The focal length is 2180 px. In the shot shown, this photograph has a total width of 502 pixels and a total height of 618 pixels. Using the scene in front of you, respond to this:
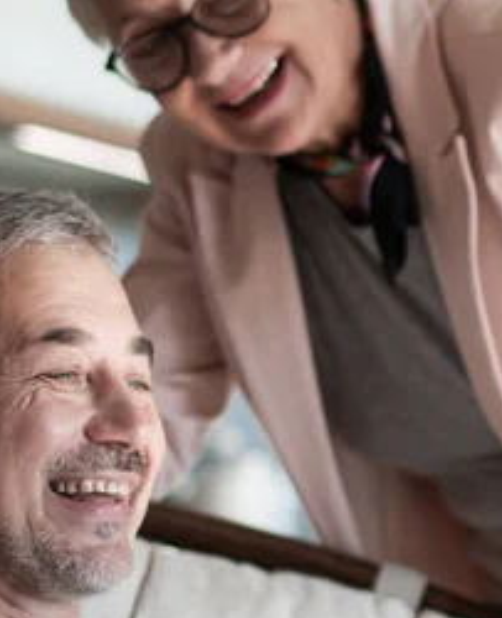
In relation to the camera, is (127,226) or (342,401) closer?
(342,401)

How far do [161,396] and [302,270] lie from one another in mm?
213

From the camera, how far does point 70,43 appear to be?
3526 millimetres

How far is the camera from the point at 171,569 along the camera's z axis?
6.75ft

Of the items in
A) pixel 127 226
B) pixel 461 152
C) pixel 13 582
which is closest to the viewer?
pixel 13 582

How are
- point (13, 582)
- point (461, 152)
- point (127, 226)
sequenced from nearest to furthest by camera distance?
1. point (13, 582)
2. point (461, 152)
3. point (127, 226)

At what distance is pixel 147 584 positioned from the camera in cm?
202

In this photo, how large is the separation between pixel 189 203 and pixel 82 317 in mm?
593

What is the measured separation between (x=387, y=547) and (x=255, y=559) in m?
0.17

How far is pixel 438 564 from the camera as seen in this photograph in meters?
2.34

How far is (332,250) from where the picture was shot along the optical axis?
2.10 m

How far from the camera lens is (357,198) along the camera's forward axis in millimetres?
2070

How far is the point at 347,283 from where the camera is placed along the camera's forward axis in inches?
82.9

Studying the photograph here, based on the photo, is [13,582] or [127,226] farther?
[127,226]

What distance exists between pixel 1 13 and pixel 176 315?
130cm

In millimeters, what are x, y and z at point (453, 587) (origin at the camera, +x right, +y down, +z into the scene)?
(220, 302, 2354)

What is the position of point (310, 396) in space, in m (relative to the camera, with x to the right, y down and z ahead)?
(0.06, 0.09, 2.13)

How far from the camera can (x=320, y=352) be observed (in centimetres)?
218

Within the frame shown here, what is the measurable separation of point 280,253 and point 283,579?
1.04ft

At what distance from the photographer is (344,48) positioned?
2012mm

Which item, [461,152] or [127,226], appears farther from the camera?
[127,226]

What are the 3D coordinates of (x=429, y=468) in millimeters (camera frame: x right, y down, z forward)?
(182, 163, 2225)

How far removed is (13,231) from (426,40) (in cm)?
52
